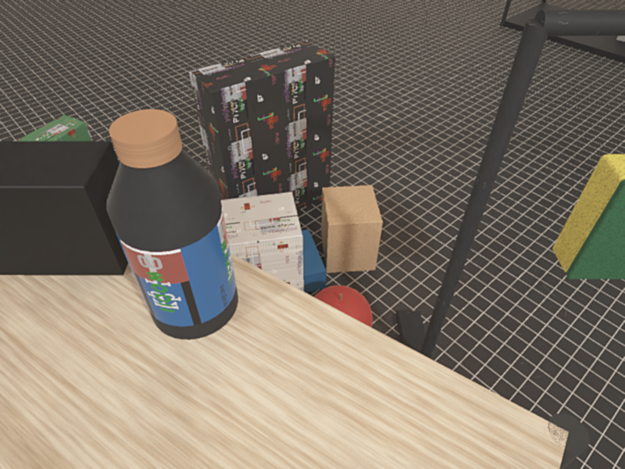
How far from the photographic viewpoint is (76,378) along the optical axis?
26.1cm

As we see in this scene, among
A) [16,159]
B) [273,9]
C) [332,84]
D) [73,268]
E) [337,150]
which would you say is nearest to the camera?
[16,159]

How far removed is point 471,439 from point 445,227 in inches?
19.02

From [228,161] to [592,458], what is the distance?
1.705 feet

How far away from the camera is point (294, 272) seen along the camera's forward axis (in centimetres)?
44.5

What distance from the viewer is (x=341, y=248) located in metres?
0.591

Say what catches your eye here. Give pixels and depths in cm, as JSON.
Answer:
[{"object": "box", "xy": [269, 123], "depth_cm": 58.0}, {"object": "bottle", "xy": [171, 227], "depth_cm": 21.6}]

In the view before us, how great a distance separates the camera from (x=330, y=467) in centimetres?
22.8

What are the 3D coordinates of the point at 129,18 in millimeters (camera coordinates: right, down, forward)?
(-542, -639, 1328)

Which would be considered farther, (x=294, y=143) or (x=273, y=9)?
(x=273, y=9)

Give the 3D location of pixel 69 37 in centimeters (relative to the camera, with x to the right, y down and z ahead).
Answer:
(-66.0, -53.4, 122.0)

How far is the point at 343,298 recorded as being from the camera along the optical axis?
502 millimetres

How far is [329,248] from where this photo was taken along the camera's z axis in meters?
0.589

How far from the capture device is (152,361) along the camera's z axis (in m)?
0.269

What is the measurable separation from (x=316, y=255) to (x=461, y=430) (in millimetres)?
374

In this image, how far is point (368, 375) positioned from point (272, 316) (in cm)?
7.2

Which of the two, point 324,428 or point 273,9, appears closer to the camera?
point 324,428

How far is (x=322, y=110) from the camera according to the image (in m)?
0.620
